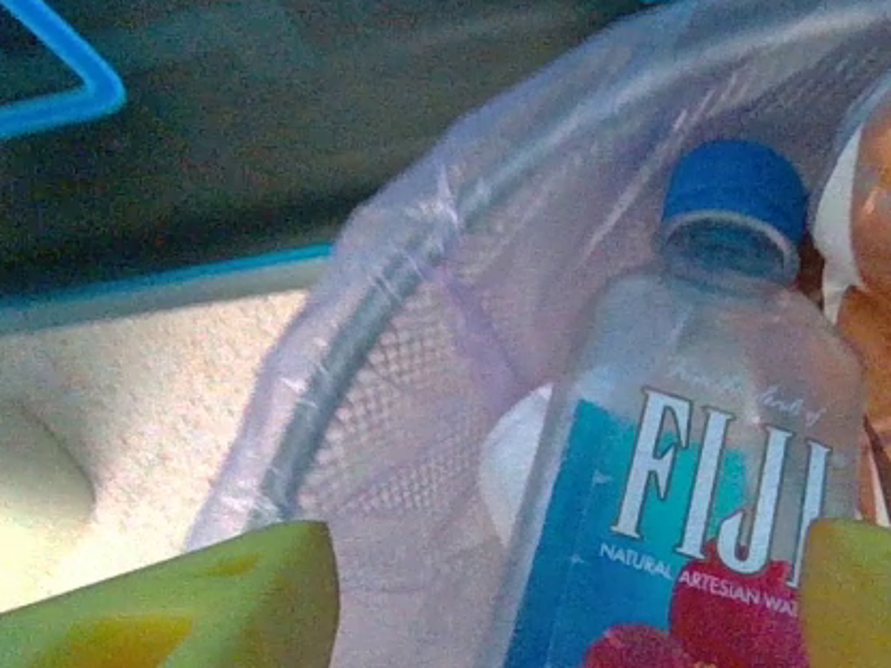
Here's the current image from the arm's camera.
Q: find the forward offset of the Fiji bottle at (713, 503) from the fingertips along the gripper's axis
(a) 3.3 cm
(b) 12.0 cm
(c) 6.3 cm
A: (a) 3.3 cm
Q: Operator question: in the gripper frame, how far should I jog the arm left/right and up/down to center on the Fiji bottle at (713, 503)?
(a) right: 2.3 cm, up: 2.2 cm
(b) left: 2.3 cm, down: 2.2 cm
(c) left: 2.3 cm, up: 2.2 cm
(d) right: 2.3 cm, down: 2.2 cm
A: (d) right: 2.3 cm, down: 2.2 cm
